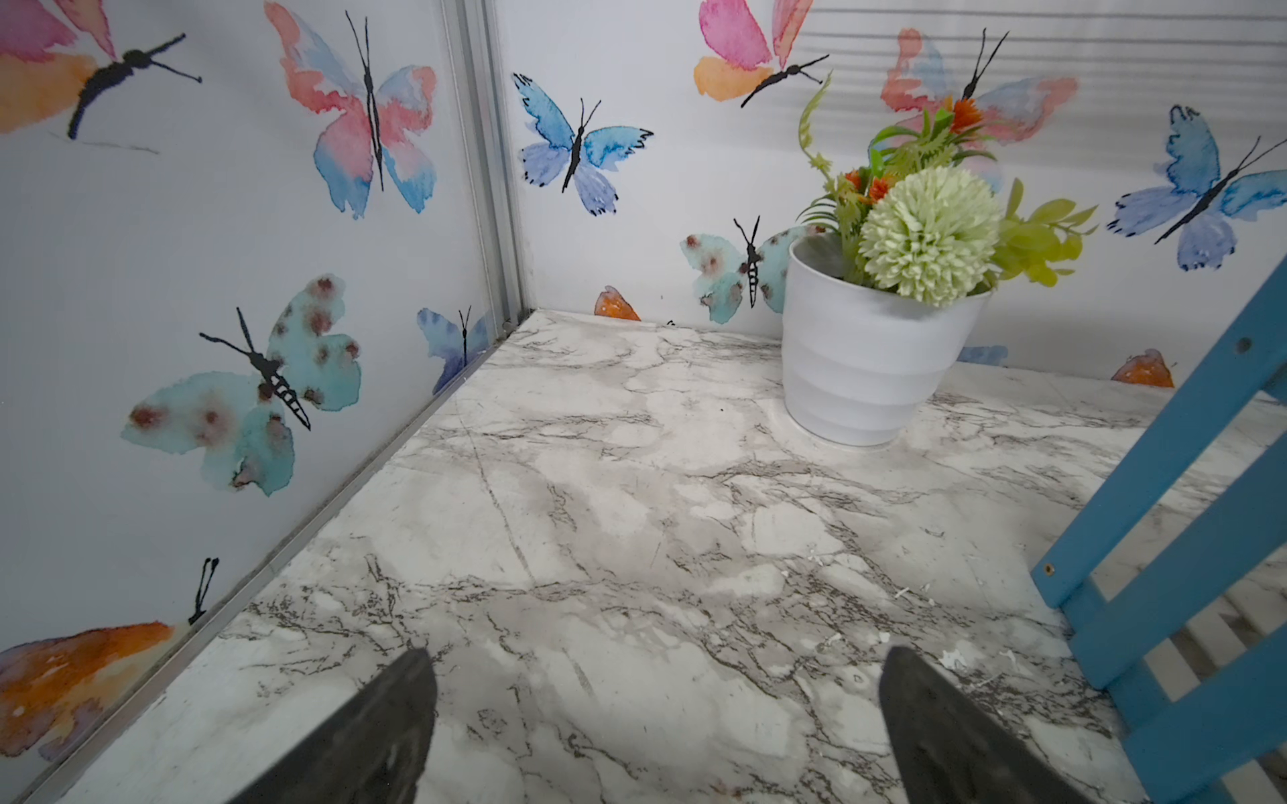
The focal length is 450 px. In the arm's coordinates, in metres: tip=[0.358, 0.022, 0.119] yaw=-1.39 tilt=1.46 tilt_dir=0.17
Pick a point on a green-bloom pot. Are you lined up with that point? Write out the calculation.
Green-bloom pot: pixel (865, 370)
Going straight down, the gripper lands: below the picture
Error right in the picture ≈ 0.137 m
Error up in the picture ≈ 0.195 m
Picture right, in the arm's axes = (cos(yaw), sin(yaw)) = (cos(-1.39), sin(-1.39)) = (0.180, -0.984)
Picture up, in the arm's axes = (-sin(yaw), cos(yaw)) = (0.984, 0.180)
Move = error right × picture right + error up × picture up = 0.137 × (0.180, -0.984) + 0.195 × (0.984, 0.180) = (0.217, -0.100) m
Goal = tip + move = (0.358, 0.022) + (0.217, -0.100) = (0.575, -0.078) m
Length of the move = √(0.217² + (-0.100)²) = 0.239 m
Lined up (within 0.02 m)? 0.239 ≥ 0.02, so no
